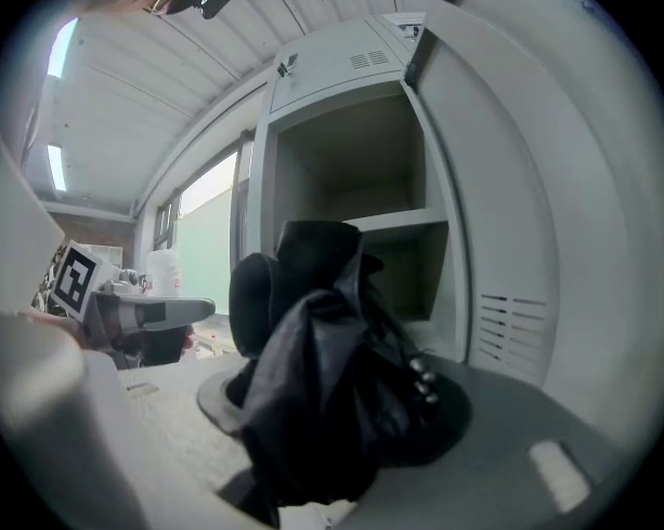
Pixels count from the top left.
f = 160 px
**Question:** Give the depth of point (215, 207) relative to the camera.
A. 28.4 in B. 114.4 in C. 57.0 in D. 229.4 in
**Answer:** C. 57.0 in

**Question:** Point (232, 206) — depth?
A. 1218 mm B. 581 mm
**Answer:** A. 1218 mm

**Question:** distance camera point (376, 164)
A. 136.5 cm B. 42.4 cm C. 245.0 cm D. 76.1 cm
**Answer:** B. 42.4 cm

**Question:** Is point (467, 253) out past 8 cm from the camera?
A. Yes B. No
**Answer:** A. Yes

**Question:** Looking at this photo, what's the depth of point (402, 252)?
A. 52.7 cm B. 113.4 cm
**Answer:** A. 52.7 cm

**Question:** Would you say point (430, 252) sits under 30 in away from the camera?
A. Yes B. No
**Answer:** A. Yes

